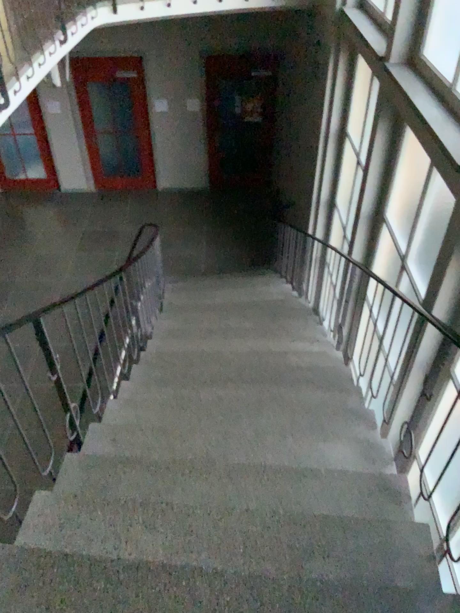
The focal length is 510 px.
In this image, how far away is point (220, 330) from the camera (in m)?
4.65

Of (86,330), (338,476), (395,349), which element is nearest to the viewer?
(338,476)

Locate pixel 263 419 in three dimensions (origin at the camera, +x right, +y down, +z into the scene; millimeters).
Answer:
(199, 688, 2959)

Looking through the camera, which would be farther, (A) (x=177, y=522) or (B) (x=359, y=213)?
(B) (x=359, y=213)

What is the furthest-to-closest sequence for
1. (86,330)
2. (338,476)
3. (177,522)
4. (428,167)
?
(428,167) → (86,330) → (338,476) → (177,522)

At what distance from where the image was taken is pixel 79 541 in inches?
75.3

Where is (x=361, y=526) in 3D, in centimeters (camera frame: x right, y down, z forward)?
(52, 90, 203)

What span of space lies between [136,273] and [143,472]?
7.07 ft

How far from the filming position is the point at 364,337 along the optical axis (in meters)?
4.53

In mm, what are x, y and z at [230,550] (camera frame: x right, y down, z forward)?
(4, 931, 1903)

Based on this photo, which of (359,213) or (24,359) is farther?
(359,213)

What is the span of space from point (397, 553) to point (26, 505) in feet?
4.81

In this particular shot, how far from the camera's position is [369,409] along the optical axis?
326cm

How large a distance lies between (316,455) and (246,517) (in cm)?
64

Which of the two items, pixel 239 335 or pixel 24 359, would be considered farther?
pixel 239 335

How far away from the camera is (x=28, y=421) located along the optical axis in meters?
2.16

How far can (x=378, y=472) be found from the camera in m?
2.43

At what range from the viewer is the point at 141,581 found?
1708mm

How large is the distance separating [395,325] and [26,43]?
3.57 m

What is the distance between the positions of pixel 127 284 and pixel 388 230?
210 cm

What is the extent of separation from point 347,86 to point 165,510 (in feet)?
14.0

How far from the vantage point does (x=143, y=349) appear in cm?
409

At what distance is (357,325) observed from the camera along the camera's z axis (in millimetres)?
4699
